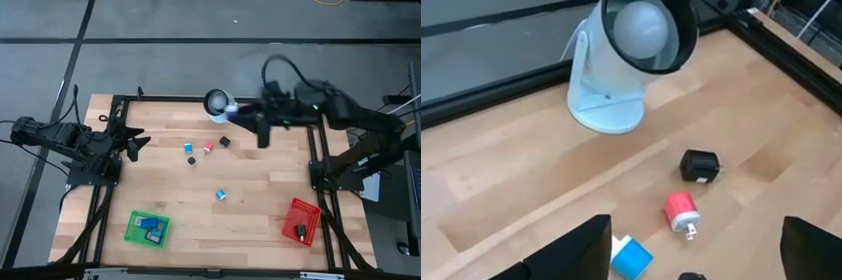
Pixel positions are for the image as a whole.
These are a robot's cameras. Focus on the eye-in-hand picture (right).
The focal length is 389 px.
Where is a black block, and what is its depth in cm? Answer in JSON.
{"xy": [700, 164], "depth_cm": 47.7}
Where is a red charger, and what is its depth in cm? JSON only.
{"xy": [683, 211], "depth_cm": 42.3}
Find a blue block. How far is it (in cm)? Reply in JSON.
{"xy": [631, 257], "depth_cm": 36.2}
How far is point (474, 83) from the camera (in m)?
1.660
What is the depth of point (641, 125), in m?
0.531
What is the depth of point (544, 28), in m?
2.097
